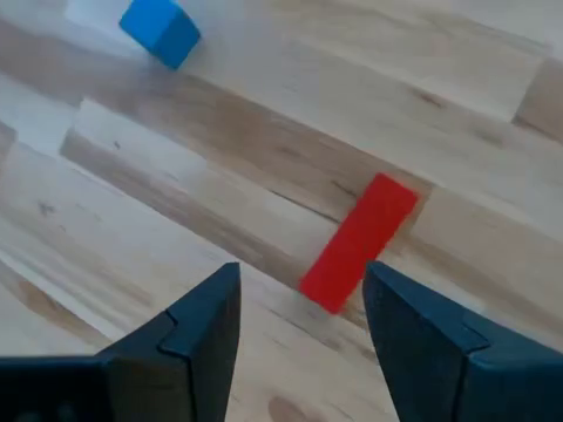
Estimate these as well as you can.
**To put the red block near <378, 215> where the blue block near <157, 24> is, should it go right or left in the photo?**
left

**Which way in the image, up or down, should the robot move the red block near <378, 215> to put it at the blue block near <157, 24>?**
up

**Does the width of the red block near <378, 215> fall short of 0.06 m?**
yes

